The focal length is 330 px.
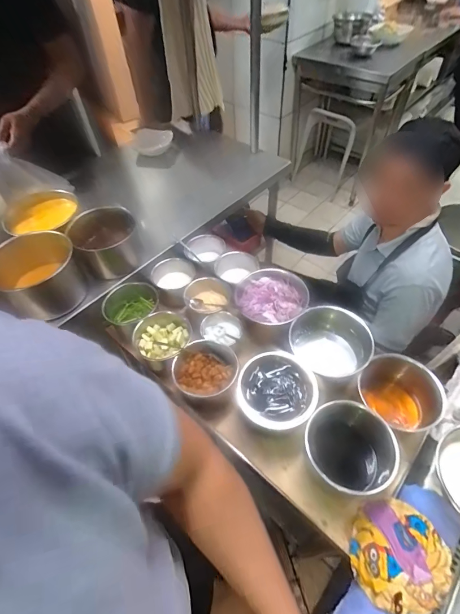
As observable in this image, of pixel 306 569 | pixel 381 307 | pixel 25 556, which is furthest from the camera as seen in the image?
pixel 306 569

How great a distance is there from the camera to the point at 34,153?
3.523 ft

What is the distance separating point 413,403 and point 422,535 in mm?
235

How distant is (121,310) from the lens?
2.943 feet

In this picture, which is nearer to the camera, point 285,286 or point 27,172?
point 285,286

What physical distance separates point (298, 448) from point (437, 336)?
113.5 cm

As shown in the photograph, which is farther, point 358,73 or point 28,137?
point 358,73

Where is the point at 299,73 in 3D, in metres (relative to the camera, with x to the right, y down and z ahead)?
(0.504, -1.702, 2.393)

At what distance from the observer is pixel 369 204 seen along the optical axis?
3.242 ft

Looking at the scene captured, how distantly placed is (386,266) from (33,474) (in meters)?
1.01

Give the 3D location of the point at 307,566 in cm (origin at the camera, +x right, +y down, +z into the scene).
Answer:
(27.4, 91.5, 116.0)

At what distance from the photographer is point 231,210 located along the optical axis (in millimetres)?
1116

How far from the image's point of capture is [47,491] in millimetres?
151

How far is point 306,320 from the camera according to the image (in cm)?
80.2

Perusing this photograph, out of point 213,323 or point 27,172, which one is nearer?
point 213,323

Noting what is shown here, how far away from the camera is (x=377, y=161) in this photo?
2.882 ft

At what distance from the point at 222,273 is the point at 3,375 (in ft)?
2.70

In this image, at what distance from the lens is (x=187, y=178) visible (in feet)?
4.06

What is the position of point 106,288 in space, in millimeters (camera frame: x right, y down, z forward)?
(-330, -51, 879)

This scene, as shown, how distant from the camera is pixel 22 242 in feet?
2.63

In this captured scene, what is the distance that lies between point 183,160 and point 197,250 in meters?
0.40

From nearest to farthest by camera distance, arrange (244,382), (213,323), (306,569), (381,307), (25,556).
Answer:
(25,556) < (244,382) < (213,323) < (381,307) < (306,569)

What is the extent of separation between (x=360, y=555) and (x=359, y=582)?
0.123ft
